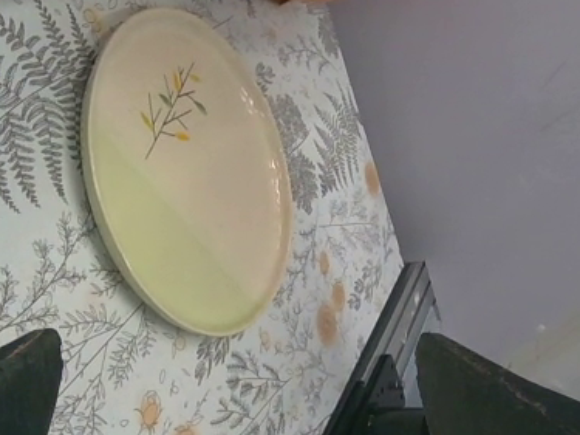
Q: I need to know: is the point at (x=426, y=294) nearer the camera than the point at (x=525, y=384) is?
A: No.
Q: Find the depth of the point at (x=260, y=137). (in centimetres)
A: Approximately 47.0 cm.
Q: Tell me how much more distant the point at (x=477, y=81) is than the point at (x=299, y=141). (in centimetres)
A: Approximately 13.2 cm.
